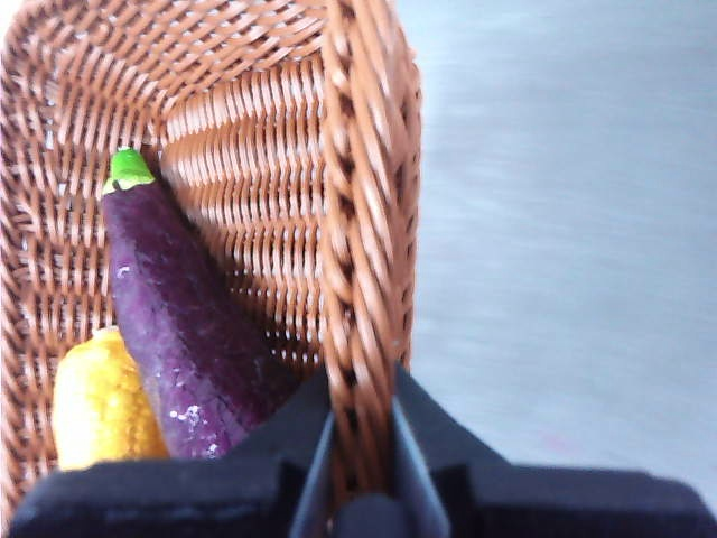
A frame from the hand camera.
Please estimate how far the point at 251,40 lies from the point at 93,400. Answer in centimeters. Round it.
Straight line: 15 cm.
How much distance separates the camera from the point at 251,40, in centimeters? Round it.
The camera is 20 cm from the point at 251,40.
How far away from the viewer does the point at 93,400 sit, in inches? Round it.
That's 8 in.
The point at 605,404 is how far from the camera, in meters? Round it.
Estimated at 0.30 m.
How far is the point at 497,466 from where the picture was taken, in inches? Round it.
I'd estimate 2 in.
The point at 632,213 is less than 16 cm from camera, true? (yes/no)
No.
